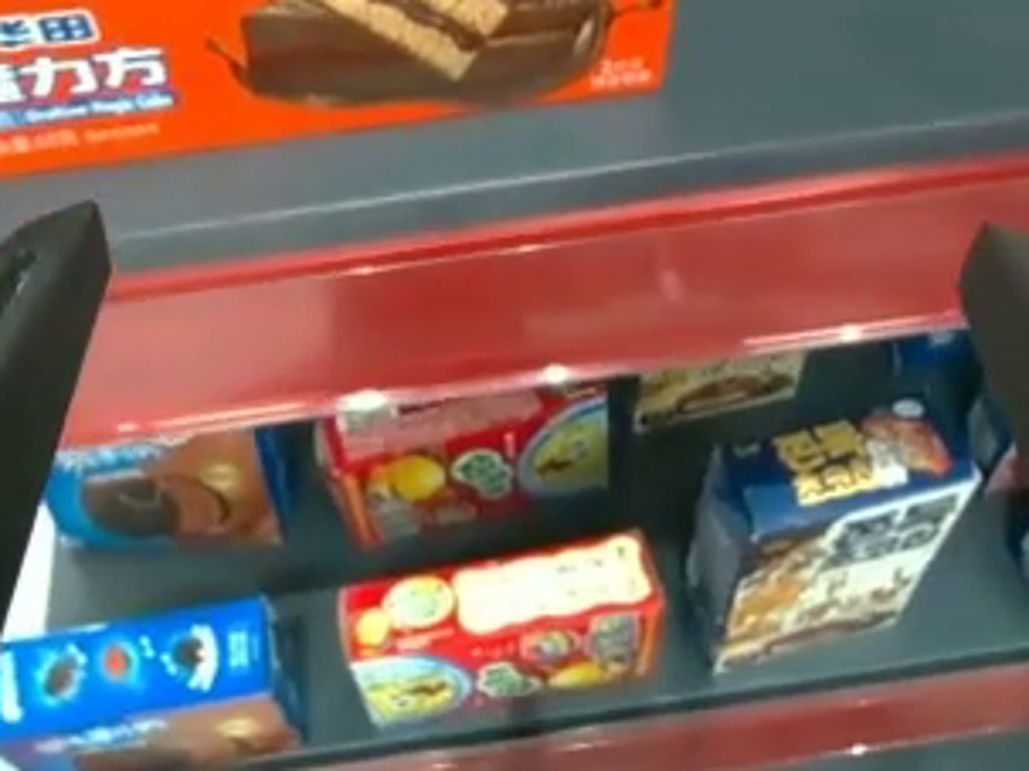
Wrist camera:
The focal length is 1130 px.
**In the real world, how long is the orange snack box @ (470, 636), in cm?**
14.4 centimeters

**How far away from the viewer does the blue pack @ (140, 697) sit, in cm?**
49.6 centimeters

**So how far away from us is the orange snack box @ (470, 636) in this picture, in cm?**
50.8 centimeters

